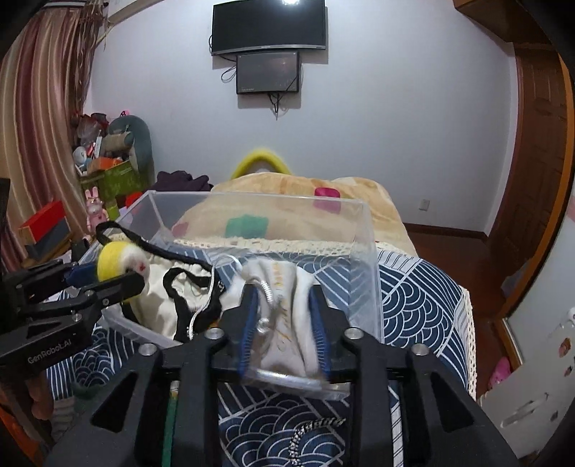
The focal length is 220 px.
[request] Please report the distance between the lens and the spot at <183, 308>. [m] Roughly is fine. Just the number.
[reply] 0.16
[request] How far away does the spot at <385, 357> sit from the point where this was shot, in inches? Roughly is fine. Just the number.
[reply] 3
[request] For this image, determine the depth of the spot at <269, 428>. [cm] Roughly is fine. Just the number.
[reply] 12
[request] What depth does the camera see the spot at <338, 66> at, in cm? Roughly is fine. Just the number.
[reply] 105
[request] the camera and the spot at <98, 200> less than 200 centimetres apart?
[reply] yes
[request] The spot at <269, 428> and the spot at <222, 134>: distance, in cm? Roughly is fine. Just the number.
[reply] 158
